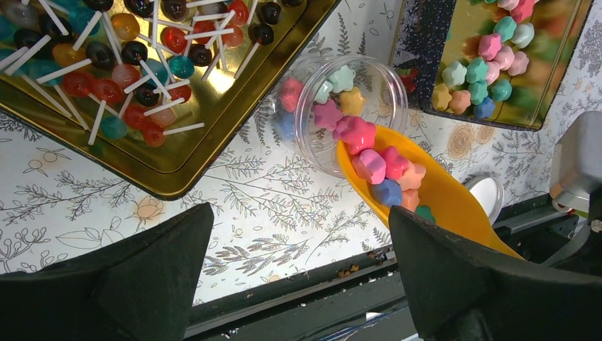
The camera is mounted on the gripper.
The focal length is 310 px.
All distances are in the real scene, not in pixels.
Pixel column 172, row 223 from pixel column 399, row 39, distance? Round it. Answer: Close to 9 inches.
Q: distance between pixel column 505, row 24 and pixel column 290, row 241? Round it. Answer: Approximately 12 inches.
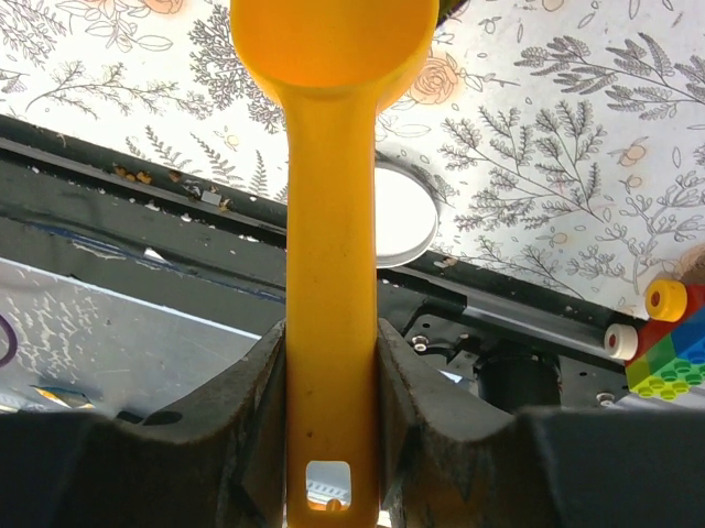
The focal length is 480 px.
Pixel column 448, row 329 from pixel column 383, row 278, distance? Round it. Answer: Close to 3 inches.
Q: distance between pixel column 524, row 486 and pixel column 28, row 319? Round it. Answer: Approximately 23 inches.
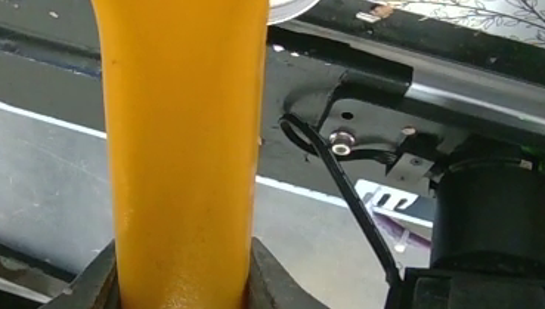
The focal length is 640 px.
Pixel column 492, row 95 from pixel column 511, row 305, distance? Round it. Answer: Close to 4 inches.
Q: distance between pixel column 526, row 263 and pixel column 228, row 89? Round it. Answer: Approximately 10 inches.
